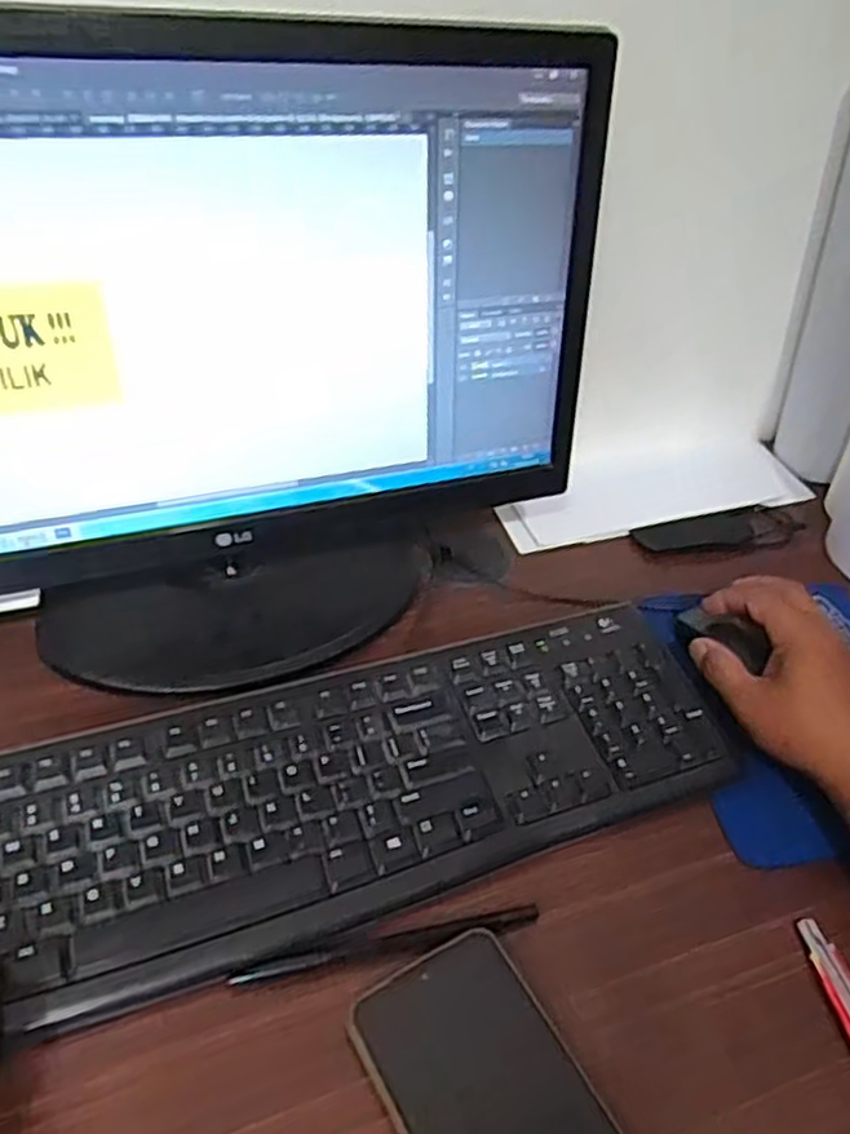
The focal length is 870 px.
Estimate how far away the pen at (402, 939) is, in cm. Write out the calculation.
Opposite edges: (235, 972), (540, 913)
True size across the view ≈ 15.0 cm
Size in pixels = √((540 − 235)² + (972 − 913)²) = 311 px
Distance = focal length × true size ÷ size in pixels = 870 × 15.0 ÷ 311 = 42.0 cm
